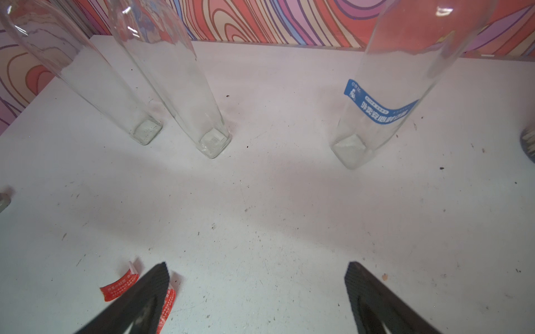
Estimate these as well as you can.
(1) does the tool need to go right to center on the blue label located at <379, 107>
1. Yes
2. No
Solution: 1
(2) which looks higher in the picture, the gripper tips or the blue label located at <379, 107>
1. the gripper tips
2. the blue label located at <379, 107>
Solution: 2
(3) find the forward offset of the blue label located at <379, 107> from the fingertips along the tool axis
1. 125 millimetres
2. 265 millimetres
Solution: 1
